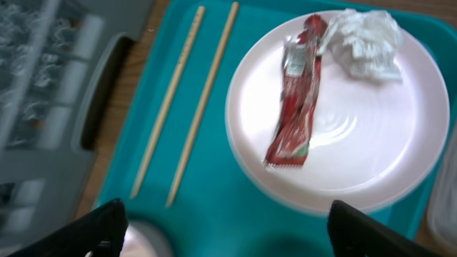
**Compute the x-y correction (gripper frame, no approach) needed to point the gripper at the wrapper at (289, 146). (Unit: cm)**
right 5.9 cm, down 3.6 cm

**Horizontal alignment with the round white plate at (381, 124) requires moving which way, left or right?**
right

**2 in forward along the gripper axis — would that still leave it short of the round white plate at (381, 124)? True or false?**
true

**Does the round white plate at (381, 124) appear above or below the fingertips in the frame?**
above

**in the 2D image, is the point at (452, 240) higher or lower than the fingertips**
lower

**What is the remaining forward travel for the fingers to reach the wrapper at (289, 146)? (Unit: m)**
roughly 0.120 m

